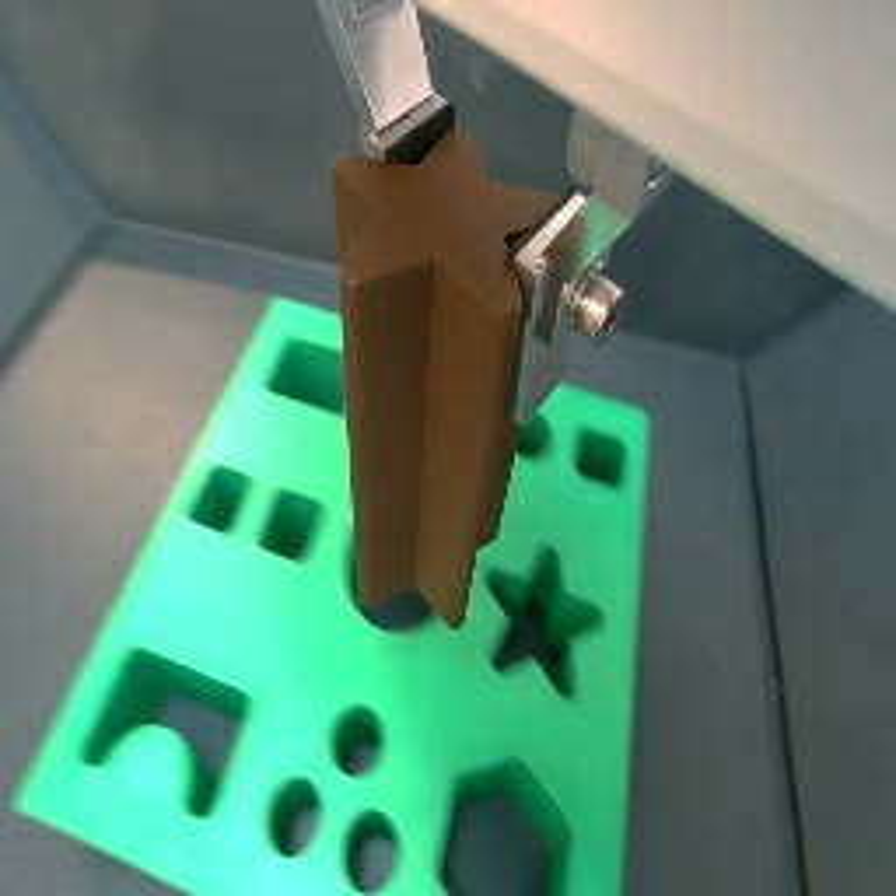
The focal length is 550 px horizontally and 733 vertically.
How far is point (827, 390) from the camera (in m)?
0.324
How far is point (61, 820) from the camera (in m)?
0.203
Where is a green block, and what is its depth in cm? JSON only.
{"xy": [348, 736], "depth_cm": 23.7}
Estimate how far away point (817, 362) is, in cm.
33.9
